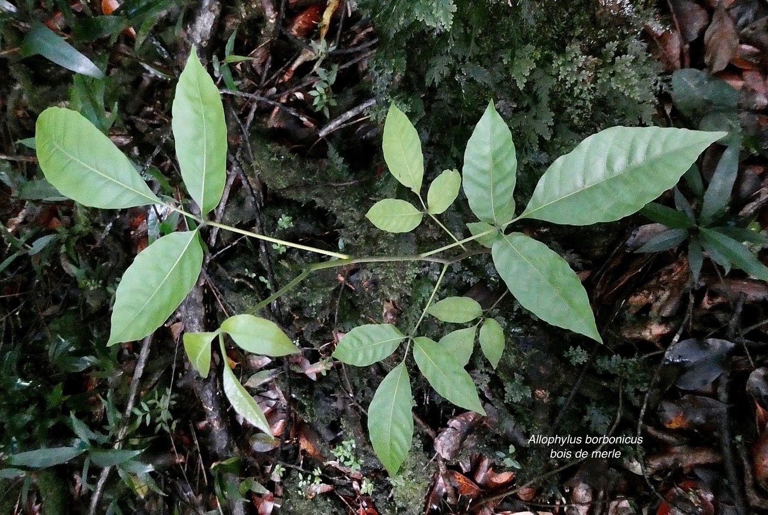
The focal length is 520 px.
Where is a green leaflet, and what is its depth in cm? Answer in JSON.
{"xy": [614, 173], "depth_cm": 21.8}
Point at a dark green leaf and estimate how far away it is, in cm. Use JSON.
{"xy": [392, 419], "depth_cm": 27.1}
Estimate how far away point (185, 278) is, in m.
0.22
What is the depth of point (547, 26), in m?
0.34
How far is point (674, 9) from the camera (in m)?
0.38
